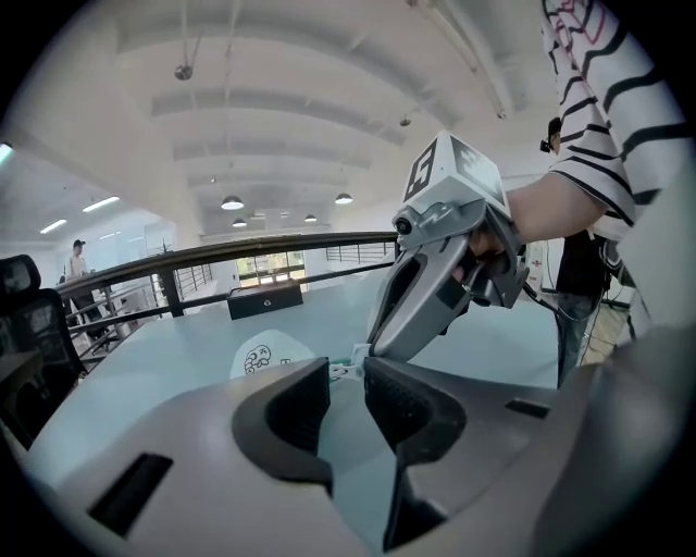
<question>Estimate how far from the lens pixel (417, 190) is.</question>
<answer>It's 132 millimeters away.</answer>
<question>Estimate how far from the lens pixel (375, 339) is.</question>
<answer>It's 114 millimeters away.</answer>
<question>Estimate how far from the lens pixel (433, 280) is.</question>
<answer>It's 105 millimeters away.</answer>
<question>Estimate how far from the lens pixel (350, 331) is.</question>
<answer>It's 372 millimeters away.</answer>
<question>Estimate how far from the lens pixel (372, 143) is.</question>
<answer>It's 3742 millimeters away.</answer>
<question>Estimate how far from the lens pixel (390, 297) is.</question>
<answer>It's 143 millimeters away.</answer>
